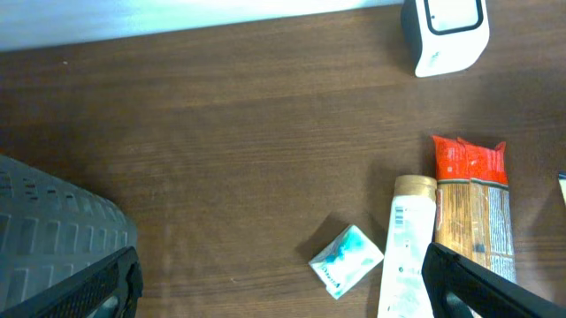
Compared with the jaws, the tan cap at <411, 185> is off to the right.
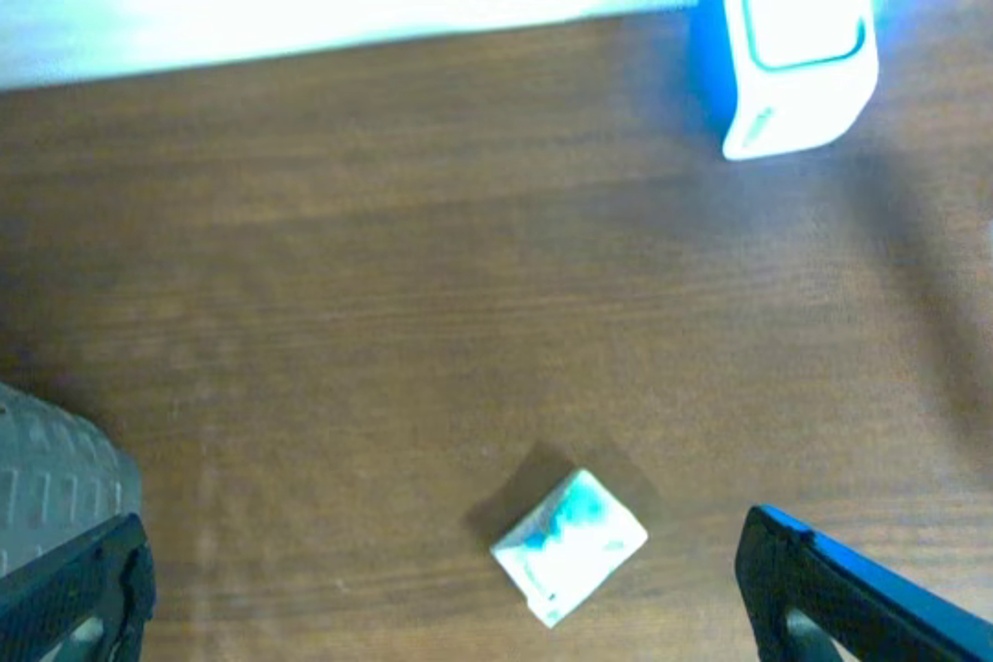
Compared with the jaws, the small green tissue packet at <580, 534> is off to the right.
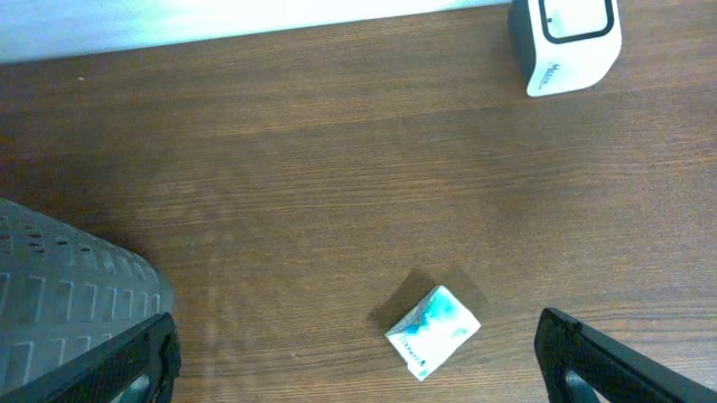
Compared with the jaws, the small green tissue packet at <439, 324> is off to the right.
